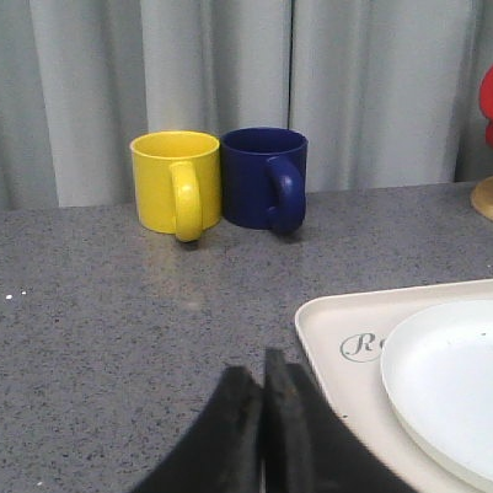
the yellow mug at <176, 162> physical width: 8.2 cm
